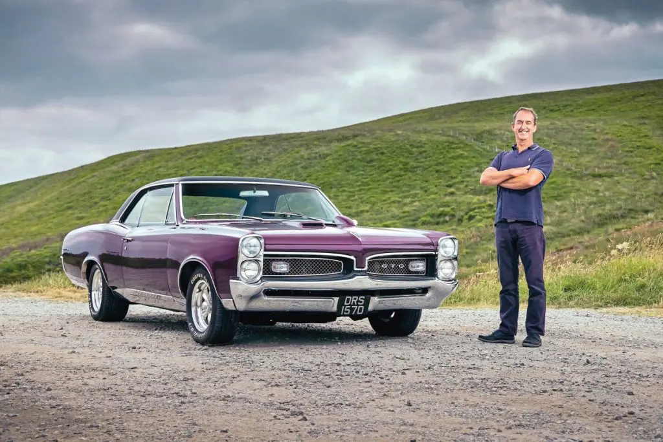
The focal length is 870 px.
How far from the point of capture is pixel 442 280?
808cm

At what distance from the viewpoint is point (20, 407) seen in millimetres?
5180

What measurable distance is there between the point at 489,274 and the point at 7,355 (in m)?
15.7

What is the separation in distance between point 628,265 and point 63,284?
36.8ft

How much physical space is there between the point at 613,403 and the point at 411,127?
233 ft

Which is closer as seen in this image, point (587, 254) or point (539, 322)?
point (539, 322)

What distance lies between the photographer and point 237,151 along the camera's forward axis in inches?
2788

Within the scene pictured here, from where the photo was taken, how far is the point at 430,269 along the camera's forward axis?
8094 mm

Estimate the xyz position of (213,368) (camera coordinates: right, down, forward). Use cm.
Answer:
(-90, 113, 663)

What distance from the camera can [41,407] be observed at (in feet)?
17.0

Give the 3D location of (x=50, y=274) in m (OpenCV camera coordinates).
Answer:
(-7.09, 1.35, 21.92)

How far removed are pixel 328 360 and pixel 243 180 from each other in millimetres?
2721

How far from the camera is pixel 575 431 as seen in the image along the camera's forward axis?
4.62 metres

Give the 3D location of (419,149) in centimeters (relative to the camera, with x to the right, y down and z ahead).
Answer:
(655, -531, 6488)

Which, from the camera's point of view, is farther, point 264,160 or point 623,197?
point 264,160

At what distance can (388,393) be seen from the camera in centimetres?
569

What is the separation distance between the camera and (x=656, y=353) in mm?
7691

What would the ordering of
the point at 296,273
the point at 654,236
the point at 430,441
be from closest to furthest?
the point at 430,441, the point at 296,273, the point at 654,236

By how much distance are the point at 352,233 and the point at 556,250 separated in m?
23.7

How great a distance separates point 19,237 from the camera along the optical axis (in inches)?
2218

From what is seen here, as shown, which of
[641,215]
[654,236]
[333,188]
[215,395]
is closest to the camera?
[215,395]

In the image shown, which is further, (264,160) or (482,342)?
(264,160)

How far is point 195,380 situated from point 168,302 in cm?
258
